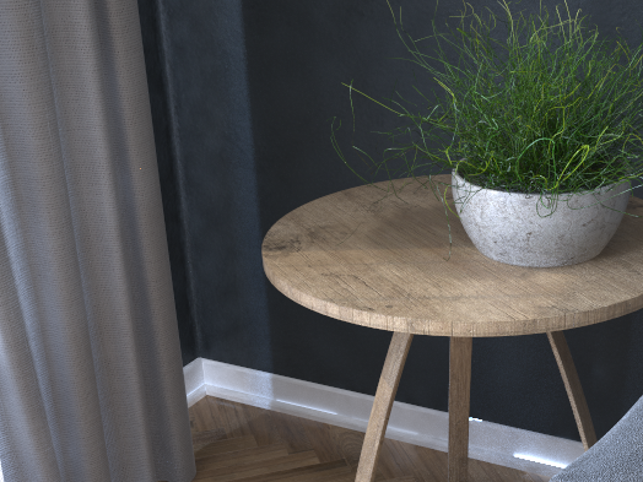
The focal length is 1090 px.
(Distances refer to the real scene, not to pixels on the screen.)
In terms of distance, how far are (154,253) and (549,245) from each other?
785mm

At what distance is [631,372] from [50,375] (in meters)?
0.99

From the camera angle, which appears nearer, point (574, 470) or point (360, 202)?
point (574, 470)

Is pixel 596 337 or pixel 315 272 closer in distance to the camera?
pixel 315 272

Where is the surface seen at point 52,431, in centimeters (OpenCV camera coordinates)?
(-44, 31, 180)

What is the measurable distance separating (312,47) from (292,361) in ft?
2.18

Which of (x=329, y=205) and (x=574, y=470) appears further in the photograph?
(x=329, y=205)

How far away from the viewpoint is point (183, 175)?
227 centimetres

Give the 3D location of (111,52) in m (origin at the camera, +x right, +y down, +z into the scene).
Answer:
(-0.33, -0.30, 1.77)

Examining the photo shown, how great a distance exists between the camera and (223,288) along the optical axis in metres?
2.31

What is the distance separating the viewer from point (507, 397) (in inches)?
79.9

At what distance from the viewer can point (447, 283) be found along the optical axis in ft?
4.46

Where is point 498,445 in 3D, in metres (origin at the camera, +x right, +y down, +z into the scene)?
(0.34, 0.40, 2.07)

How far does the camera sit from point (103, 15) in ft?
5.77

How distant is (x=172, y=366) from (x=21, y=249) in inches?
15.7

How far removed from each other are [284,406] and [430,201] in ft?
2.63

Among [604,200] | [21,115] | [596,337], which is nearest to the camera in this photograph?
[604,200]

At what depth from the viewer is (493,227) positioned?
1373mm

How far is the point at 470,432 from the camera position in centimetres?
209

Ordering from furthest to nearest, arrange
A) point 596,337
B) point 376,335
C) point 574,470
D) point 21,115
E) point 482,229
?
point 376,335, point 596,337, point 21,115, point 482,229, point 574,470

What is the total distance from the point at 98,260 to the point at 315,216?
0.40 m

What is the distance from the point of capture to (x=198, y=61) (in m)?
2.15

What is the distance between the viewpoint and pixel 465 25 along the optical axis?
6.02 ft
